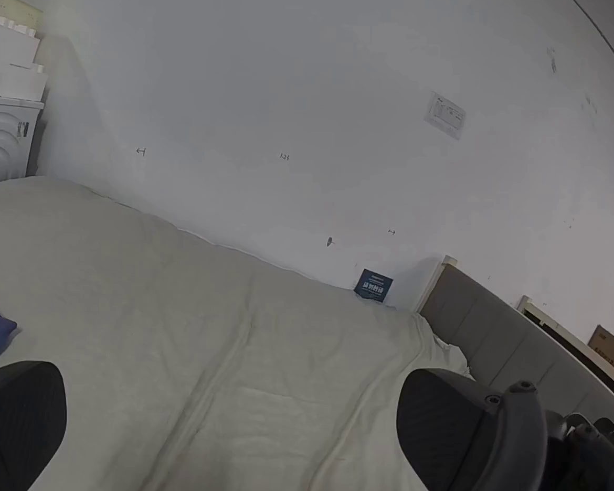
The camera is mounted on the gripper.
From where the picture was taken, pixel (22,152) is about 89.8 centimeters away.
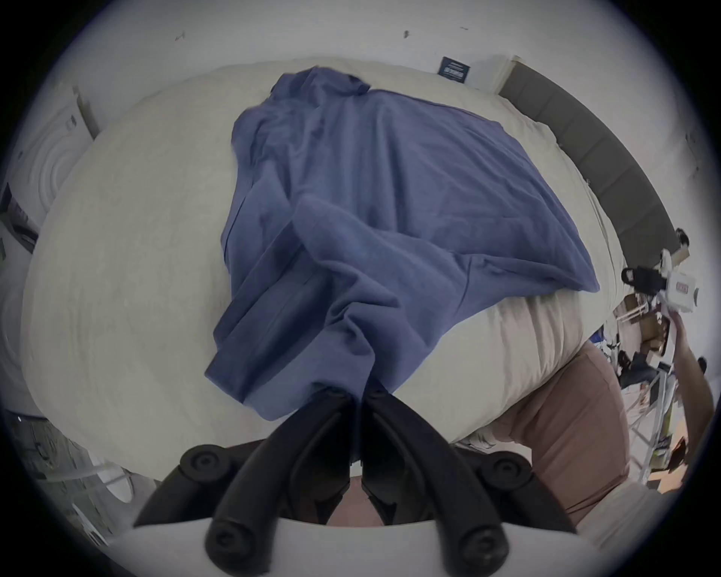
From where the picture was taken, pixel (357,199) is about 19.3 centimeters away.
